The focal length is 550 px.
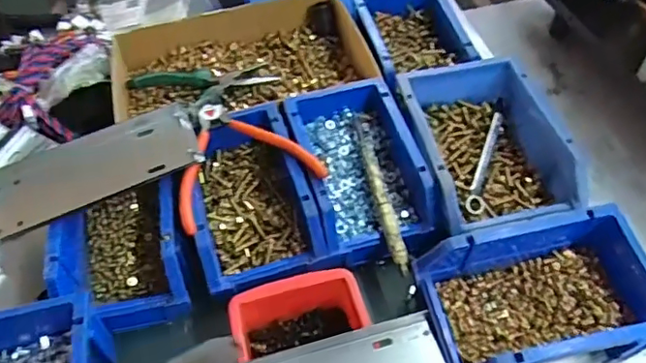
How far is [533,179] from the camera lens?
19.89 inches

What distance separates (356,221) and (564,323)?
0.596ft

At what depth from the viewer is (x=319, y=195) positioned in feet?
1.490

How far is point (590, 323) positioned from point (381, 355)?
0.536ft

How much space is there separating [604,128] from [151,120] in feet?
1.608

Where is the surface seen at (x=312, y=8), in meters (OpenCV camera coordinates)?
(-0.013, -0.207, 0.657)

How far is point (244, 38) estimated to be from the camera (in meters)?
0.661

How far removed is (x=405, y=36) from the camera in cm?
64.1

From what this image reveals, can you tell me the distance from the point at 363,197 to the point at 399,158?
0.168ft

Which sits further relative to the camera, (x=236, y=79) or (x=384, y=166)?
(x=236, y=79)

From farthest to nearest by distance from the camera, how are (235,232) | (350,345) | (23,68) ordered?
(23,68)
(235,232)
(350,345)

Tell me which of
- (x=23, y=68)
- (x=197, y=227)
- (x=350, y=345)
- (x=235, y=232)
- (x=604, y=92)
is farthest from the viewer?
(x=604, y=92)

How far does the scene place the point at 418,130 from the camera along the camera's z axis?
490 mm

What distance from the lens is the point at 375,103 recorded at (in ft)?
1.795

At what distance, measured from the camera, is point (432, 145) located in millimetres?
478

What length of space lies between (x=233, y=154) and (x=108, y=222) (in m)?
0.130

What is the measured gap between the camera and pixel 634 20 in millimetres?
703

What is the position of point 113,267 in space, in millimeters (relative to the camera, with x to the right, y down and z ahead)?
(-183, 75, 479)

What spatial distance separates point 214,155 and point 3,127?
0.233 metres

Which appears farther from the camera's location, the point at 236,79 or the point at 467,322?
the point at 236,79

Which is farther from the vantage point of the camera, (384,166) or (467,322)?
(384,166)

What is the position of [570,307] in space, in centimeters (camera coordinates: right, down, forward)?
(19.2, 9.7, 42.9)

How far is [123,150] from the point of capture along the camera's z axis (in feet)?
1.549
